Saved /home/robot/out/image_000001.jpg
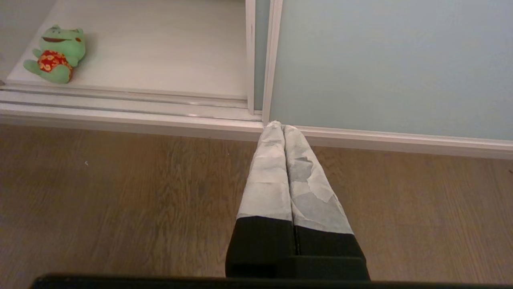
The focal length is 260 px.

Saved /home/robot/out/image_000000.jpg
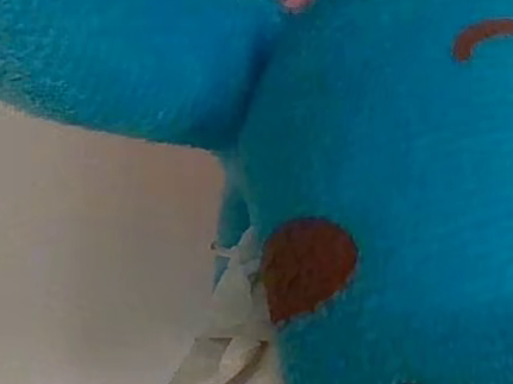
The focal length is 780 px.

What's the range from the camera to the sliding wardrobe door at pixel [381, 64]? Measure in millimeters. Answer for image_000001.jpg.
520
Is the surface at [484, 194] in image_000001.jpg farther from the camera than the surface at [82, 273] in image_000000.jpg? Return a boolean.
true
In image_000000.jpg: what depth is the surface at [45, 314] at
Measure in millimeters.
220
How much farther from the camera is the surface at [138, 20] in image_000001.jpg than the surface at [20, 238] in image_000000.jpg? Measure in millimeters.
675
